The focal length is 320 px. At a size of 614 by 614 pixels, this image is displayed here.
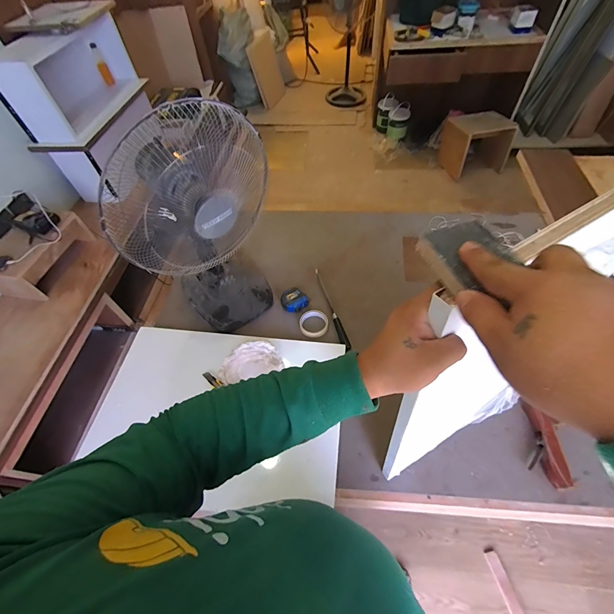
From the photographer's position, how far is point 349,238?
1183mm

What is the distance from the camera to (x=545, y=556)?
106.8 cm

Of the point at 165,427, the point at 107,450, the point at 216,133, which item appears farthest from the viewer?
the point at 216,133

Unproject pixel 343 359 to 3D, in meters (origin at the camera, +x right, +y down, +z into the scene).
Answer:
(0.040, 0.057, 0.345)

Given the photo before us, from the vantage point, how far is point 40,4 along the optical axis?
1.48m

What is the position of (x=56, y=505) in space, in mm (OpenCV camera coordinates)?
(-181, 143, 228)

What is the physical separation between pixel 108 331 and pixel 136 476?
1.68 meters

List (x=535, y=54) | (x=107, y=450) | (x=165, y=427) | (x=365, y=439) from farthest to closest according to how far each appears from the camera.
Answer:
(x=535, y=54)
(x=365, y=439)
(x=165, y=427)
(x=107, y=450)

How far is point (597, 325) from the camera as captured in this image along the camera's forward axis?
0.16 m

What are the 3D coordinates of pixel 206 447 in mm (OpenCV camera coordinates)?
(-106, 148, 333)

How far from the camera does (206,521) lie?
0.26 m

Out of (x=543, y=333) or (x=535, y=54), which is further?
(x=535, y=54)

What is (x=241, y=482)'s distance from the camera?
2.349 ft

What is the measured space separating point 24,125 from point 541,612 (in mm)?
2651

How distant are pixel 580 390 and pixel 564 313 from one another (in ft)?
0.13

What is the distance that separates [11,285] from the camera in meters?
1.30

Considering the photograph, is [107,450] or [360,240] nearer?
[107,450]

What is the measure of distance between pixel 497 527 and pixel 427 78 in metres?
2.24

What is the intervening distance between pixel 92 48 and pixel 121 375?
1661 mm

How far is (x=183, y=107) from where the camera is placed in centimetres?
57.5

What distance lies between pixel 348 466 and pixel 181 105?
0.83 m

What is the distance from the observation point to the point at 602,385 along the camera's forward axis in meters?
0.14

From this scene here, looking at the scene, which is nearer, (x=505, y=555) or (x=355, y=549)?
(x=355, y=549)
